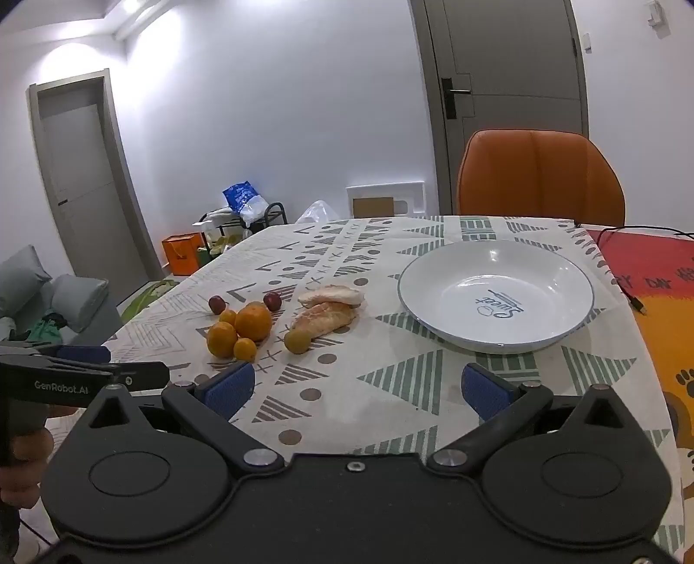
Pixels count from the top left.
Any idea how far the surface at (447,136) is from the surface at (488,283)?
approximately 1.48 meters
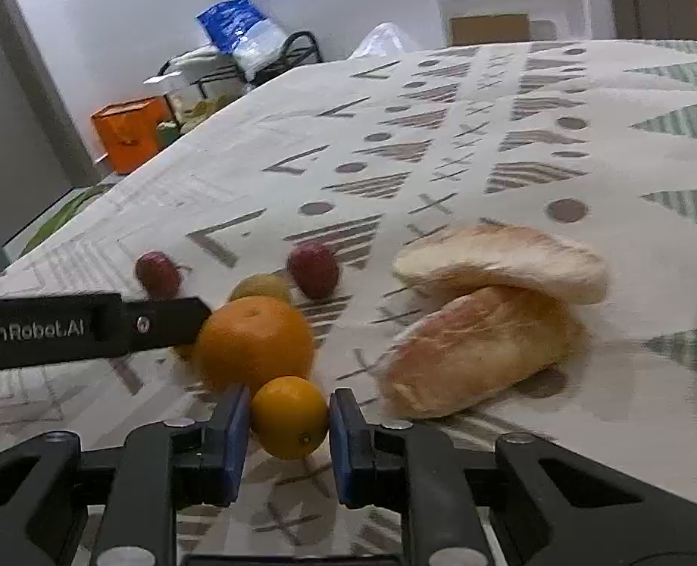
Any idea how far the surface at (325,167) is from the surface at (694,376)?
approximately 0.24 meters
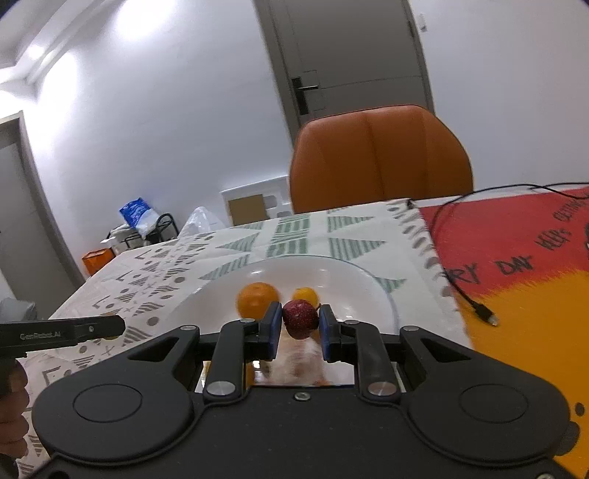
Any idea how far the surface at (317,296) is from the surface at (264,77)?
approximately 1.57 meters
